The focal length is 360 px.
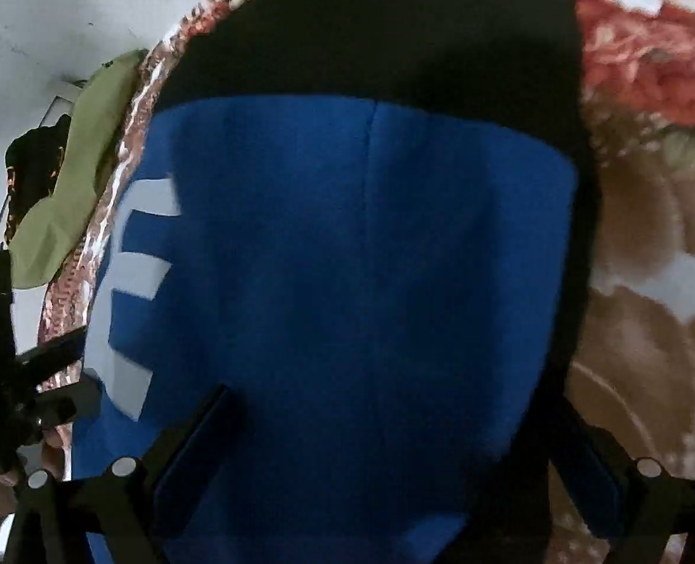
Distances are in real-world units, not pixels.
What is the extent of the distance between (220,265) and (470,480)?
116 mm

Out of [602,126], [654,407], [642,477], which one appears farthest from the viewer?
[602,126]

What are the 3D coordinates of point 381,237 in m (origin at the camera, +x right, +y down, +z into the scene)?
(0.011, -0.014, 0.115)

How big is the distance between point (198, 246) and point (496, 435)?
128 millimetres

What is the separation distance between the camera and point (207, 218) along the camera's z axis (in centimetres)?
13.6

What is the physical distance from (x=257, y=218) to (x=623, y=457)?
0.455 ft

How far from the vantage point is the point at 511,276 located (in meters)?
0.10

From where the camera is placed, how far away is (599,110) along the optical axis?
0.473 feet

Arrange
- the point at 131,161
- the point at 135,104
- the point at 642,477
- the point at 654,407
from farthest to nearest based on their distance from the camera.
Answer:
the point at 135,104, the point at 131,161, the point at 654,407, the point at 642,477

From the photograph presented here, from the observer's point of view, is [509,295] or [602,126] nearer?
[509,295]

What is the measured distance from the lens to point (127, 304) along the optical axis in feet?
0.45

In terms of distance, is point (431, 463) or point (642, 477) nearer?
point (642, 477)

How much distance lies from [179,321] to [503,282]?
0.385ft

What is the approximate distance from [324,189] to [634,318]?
0.14 metres

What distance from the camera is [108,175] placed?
636 millimetres

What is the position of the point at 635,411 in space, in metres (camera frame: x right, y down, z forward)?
(0.116, 0.054, 0.105)

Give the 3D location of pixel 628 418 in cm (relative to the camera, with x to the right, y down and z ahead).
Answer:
(11.3, 5.6, 10.6)

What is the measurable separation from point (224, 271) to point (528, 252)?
0.347ft

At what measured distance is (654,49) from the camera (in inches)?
4.94

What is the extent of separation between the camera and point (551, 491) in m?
0.11

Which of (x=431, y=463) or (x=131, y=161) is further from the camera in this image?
(x=131, y=161)

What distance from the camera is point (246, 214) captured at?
13.1cm

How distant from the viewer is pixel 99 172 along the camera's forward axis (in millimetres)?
613
